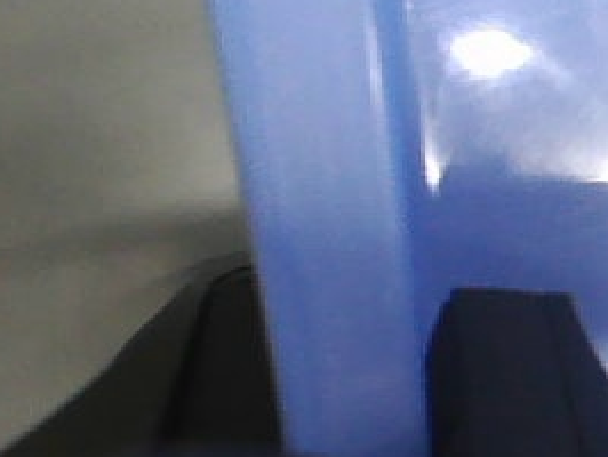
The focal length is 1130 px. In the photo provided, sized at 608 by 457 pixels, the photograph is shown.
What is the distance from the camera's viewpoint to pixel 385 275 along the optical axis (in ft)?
0.30

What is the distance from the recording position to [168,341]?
0.10 m

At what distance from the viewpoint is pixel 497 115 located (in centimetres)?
12.0

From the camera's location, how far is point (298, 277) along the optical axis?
9.2 cm

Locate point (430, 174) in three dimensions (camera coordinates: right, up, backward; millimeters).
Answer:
(14, 6, -123)

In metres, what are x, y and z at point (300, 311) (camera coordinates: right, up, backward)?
(0.000, -0.007, -0.092)

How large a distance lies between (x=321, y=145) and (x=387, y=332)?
0.64 inches

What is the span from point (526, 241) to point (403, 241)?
3.3cm

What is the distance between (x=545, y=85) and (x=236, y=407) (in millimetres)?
50

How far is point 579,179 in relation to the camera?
123mm

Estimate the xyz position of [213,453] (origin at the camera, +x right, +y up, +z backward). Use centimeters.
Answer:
(-0.7, -1.7, -8.8)

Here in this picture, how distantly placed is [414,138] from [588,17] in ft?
0.07

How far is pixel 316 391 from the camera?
0.09 metres

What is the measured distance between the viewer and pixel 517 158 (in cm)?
12.2

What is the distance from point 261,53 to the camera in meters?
0.09

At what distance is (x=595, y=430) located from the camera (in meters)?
0.09

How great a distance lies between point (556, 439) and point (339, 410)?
18 millimetres
